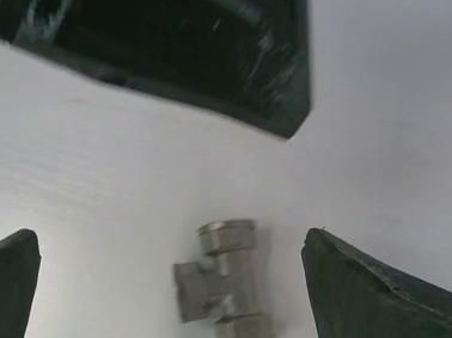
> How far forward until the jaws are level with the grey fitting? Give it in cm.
1.0 centimetres.
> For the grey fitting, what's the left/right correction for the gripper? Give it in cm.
Right: 2.2 centimetres.
